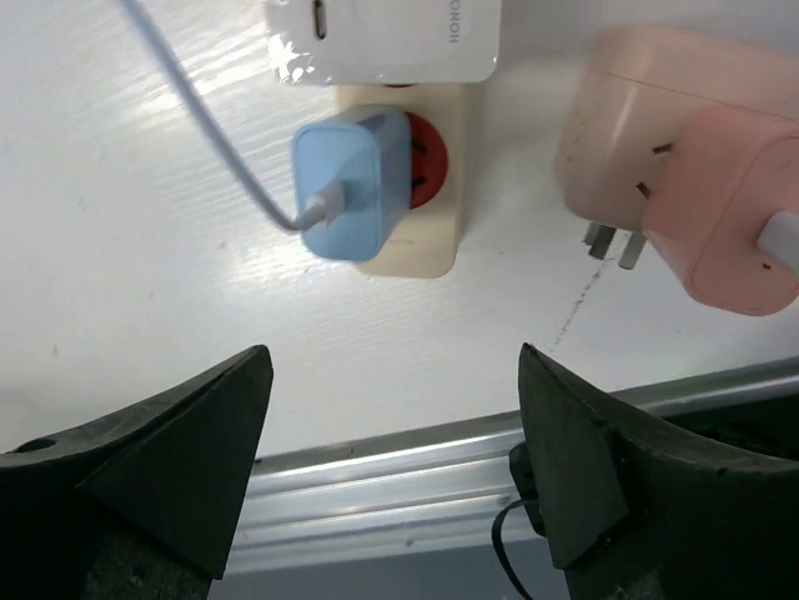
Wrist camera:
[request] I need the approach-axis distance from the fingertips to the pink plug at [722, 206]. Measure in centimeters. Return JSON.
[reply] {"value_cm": 0.7}
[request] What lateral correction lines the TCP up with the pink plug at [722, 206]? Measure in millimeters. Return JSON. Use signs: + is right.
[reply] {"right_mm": 77}
